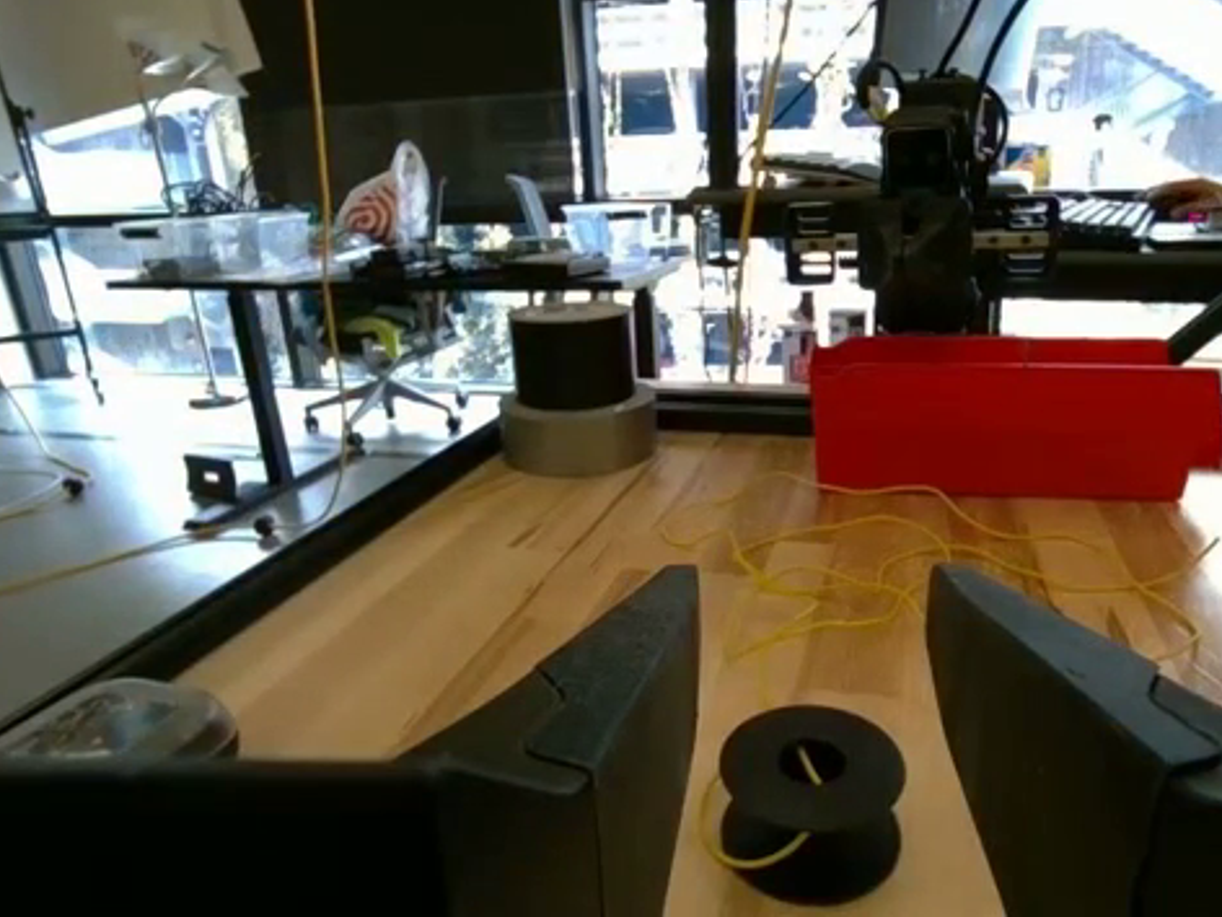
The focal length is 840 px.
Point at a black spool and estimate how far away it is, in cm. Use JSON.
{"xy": [842, 809], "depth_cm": 28.7}
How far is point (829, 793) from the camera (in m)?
0.293
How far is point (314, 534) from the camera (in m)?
0.542
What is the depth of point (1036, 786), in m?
0.073
